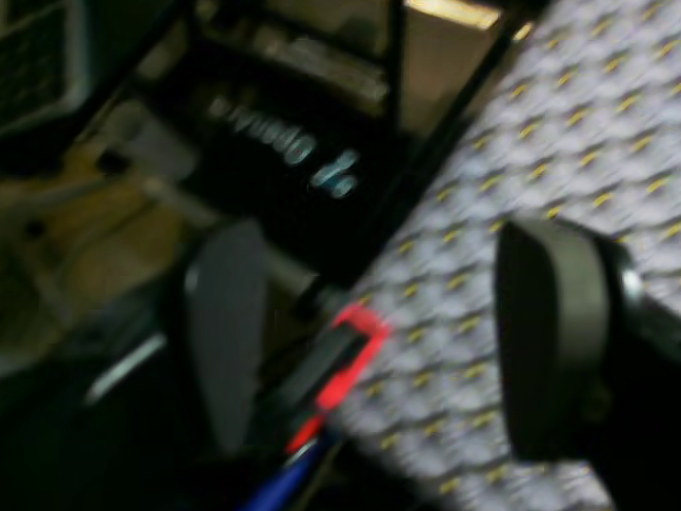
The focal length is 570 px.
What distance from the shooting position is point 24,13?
41.3 centimetres

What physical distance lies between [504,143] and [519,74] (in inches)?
1.92

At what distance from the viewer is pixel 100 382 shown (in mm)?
76

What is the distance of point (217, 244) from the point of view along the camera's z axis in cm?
9.8

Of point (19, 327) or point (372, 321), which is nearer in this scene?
point (372, 321)

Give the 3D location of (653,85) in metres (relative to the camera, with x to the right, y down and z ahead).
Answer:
(0.180, -0.097, 0.321)

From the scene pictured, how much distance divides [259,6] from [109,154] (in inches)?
15.57

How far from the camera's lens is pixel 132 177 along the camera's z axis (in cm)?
114.6

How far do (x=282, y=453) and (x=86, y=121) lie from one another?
0.237 meters

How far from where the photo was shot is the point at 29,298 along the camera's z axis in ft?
5.035

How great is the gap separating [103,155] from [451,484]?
102.8 cm

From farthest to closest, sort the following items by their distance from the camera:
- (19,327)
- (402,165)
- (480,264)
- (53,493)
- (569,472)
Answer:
1. (19,327)
2. (402,165)
3. (480,264)
4. (569,472)
5. (53,493)

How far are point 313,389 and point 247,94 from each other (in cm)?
88.3

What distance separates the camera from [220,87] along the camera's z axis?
1.132m

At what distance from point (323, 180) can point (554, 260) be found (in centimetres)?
89.7

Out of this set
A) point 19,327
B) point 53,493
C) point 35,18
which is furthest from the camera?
point 19,327

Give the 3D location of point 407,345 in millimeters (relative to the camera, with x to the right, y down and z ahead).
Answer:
(40, 52, 327)

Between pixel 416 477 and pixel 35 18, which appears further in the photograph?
pixel 35 18

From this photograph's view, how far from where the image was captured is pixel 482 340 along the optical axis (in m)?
0.310

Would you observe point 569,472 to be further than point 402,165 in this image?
No

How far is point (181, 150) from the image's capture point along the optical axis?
3.477ft

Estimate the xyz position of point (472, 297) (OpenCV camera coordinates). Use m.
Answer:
(0.076, 0.024, 0.321)

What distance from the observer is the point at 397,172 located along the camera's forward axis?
916 mm
